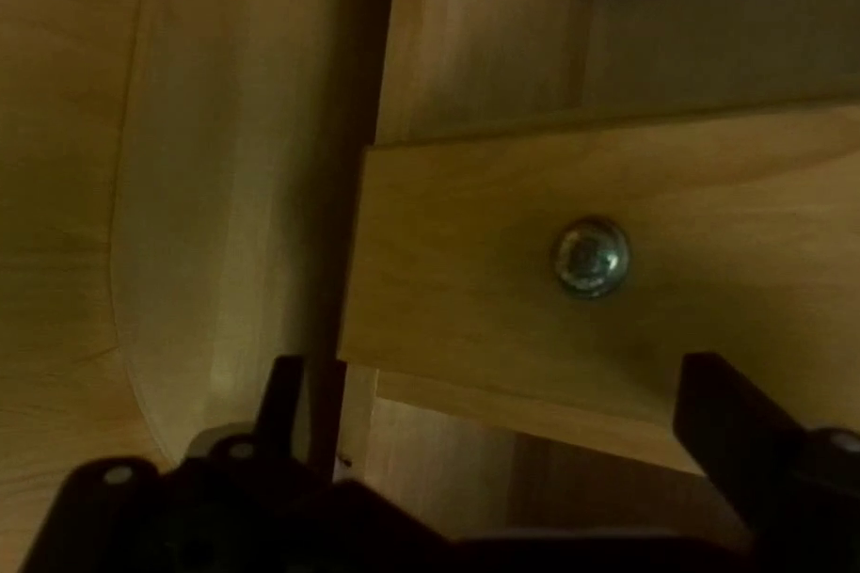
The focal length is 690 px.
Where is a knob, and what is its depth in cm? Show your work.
Position in the image: (591, 258)
Opposite edges: (592, 215), (592, 298)
Apparent span = 298 − 215 = 83 px
True span ≈ 2.1 cm
Depth = focal length × true span / apparent span = 690 × 2.1 / 83 = 17.5 cm
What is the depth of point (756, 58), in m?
0.312
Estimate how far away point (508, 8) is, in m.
0.312
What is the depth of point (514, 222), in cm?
20.8
